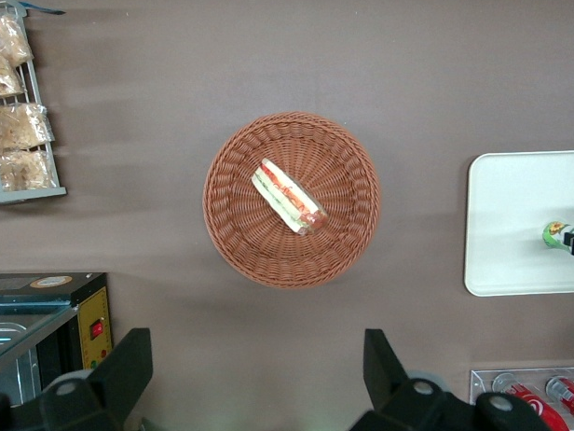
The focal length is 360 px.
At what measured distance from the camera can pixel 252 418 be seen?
2.236ft

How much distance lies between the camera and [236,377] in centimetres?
67.0

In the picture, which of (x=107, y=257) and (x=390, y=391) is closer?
(x=390, y=391)

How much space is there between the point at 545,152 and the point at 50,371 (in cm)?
87.3

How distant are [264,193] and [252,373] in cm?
34.4

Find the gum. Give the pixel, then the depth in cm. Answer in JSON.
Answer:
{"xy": [554, 234], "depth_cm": 60.3}

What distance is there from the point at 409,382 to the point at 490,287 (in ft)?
2.124

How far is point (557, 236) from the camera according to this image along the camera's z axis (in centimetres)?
60.6

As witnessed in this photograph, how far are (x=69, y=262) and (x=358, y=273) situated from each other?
1.684 feet

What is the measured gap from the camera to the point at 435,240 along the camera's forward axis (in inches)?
25.15

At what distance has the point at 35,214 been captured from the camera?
62.1 centimetres

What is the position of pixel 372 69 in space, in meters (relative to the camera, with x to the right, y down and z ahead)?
(0.140, -0.240, 0.593)

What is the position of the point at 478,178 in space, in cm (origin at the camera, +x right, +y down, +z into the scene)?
(32.8, -6.3, 61.6)

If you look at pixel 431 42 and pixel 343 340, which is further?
pixel 343 340

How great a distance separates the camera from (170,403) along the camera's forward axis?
0.678 m

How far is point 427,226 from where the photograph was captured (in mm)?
635

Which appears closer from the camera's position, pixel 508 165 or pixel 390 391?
pixel 390 391

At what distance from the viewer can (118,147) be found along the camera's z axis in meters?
0.607

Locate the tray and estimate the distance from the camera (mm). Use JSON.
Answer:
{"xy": [513, 224], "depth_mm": 632}
